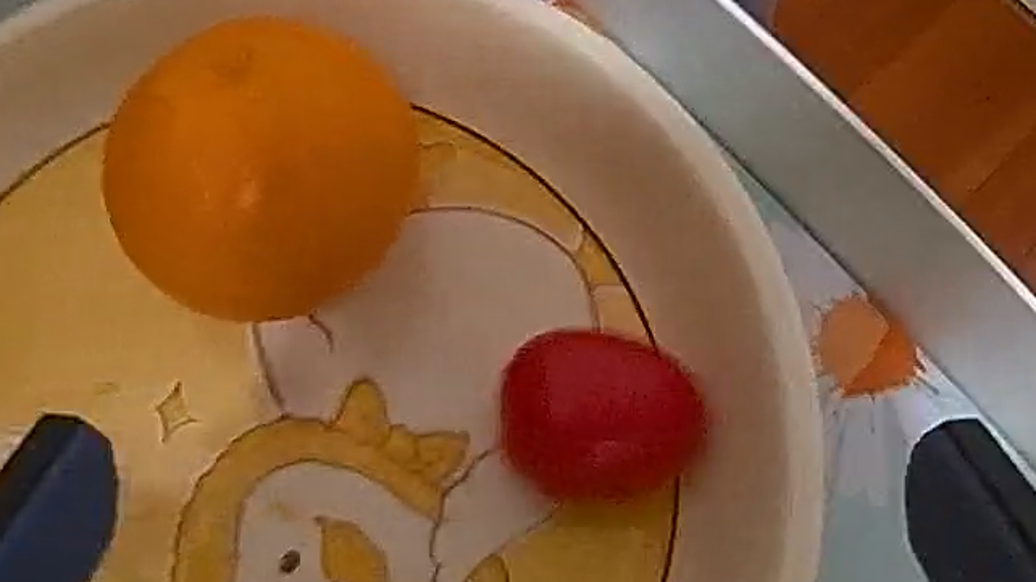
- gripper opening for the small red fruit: 3.5 cm
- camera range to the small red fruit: 15.5 cm
